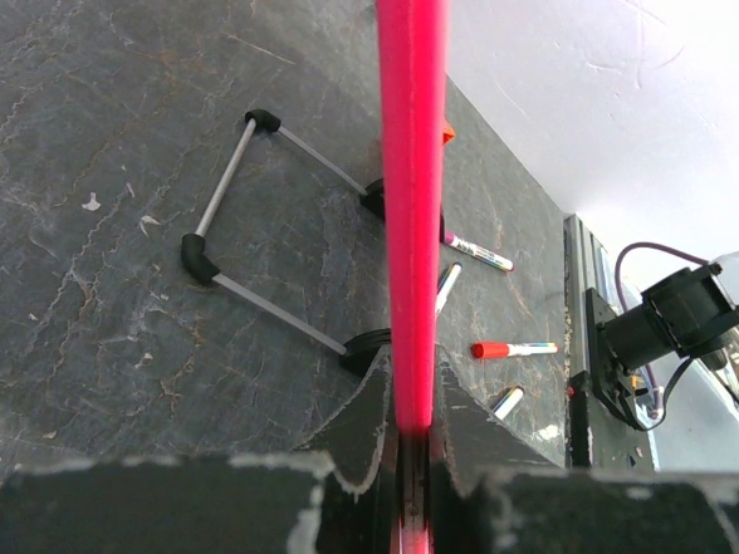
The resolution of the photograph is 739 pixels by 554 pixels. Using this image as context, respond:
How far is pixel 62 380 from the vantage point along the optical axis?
0.206 metres

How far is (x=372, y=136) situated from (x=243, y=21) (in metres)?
0.134

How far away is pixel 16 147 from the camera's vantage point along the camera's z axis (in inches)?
9.67

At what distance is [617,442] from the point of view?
0.496 metres

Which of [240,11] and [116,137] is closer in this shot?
[116,137]

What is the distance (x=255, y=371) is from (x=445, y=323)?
0.179 meters

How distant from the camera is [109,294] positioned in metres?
0.237

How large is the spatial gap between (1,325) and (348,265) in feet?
0.649

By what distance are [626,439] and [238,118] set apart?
45.8 cm

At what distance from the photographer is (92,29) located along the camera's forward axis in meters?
0.316

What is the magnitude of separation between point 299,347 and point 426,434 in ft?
0.688

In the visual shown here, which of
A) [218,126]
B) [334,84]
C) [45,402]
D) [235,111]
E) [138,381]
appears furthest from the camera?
[334,84]

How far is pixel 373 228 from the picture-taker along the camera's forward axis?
0.408 m

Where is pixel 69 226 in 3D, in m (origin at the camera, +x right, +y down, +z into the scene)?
(-0.125, -0.021, 0.242)

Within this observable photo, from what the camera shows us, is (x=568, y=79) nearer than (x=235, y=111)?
No

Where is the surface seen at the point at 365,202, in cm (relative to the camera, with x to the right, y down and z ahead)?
(-0.2, -5.5, 41.2)

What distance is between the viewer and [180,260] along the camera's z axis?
0.272 meters

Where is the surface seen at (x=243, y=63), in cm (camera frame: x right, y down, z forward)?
(-8.9, -15.3, 40.3)

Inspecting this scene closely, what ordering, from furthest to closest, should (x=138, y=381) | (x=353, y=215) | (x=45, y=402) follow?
(x=353, y=215) > (x=138, y=381) > (x=45, y=402)

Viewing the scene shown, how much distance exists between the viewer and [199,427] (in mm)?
231

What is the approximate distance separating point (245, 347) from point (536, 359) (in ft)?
0.983

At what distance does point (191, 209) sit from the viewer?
294mm

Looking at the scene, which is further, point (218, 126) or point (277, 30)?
point (277, 30)
